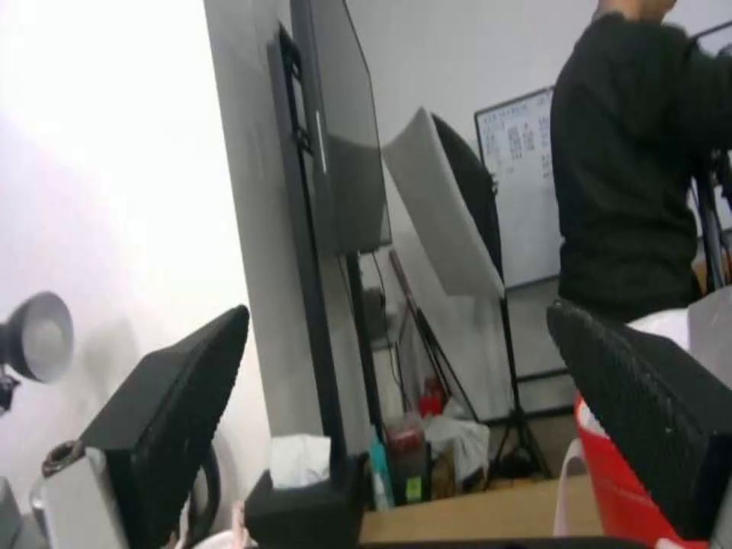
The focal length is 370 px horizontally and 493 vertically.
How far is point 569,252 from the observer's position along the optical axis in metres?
1.079

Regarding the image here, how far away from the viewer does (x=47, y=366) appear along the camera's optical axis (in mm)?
644

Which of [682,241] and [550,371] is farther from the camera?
[550,371]

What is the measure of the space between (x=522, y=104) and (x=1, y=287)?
2588mm

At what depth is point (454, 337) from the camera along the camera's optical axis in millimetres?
3071

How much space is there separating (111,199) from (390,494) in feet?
2.864

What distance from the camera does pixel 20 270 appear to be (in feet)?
2.761

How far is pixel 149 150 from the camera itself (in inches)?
30.47

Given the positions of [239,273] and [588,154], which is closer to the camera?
[239,273]

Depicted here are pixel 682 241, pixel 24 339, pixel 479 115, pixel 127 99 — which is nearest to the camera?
pixel 24 339

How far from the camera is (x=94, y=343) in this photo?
825 mm

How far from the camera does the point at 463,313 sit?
307.1 centimetres

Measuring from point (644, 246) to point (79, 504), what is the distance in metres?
1.146

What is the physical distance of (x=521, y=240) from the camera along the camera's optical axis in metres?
2.498

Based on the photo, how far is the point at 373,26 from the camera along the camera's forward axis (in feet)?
9.694

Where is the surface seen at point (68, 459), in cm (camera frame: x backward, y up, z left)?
(-6.6, -2.4, 5.4)

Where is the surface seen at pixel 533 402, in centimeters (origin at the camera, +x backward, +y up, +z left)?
(-286.4, -72.3, -127.5)

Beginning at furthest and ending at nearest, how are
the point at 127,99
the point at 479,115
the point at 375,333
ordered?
the point at 479,115
the point at 375,333
the point at 127,99

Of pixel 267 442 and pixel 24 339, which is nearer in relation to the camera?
pixel 24 339

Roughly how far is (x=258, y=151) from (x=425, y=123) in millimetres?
810

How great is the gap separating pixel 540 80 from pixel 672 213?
2191 mm

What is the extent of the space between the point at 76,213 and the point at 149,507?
3.157 feet

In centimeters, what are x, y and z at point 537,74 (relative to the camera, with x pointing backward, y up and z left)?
(-277.8, 115.4, -127.7)
